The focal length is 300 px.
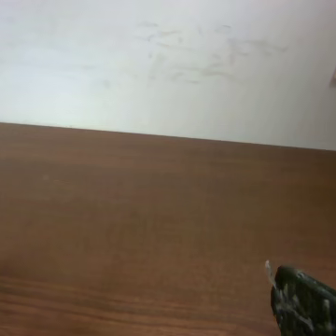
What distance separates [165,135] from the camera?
2.075 feet

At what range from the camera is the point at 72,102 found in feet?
1.93

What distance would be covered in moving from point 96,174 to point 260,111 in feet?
1.15

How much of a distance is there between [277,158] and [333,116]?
0.14m

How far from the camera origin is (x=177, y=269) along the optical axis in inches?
12.78

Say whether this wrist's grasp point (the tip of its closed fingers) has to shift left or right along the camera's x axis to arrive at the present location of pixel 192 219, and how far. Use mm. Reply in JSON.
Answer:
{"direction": "right", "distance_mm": 43}

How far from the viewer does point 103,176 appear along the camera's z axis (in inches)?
18.38

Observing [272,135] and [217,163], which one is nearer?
[217,163]

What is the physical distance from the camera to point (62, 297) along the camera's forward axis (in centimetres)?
27.1

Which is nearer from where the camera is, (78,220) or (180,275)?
(180,275)

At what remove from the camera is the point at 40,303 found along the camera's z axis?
0.26 m

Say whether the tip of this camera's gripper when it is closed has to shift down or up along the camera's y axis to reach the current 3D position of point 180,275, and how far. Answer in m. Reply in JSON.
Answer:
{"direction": "down", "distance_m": 0.077}

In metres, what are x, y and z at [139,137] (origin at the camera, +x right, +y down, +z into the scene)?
(-0.059, -0.061, 0.613)

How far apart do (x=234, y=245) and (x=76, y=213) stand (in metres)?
0.20

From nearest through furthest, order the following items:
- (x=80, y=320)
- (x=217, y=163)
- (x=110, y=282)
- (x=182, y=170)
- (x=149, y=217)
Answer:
(x=80, y=320), (x=110, y=282), (x=149, y=217), (x=182, y=170), (x=217, y=163)

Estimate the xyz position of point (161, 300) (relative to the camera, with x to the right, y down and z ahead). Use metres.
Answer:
(-0.006, 0.125, 0.288)

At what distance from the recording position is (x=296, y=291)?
0.287 ft

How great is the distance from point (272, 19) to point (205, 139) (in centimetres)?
24.2

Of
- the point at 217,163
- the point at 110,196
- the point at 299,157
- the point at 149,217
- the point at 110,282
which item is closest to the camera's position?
the point at 110,282

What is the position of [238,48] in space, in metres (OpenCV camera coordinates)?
(0.124, -0.213, 0.561)

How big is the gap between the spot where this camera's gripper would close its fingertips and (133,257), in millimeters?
245

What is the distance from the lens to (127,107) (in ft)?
1.97

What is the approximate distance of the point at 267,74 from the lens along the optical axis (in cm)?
58.5

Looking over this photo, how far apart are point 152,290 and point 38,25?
489 mm

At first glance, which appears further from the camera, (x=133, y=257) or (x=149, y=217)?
(x=149, y=217)

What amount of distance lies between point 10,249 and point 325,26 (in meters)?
0.60

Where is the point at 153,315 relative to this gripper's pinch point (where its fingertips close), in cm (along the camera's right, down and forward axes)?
(-0.1, 9.8, 17.9)
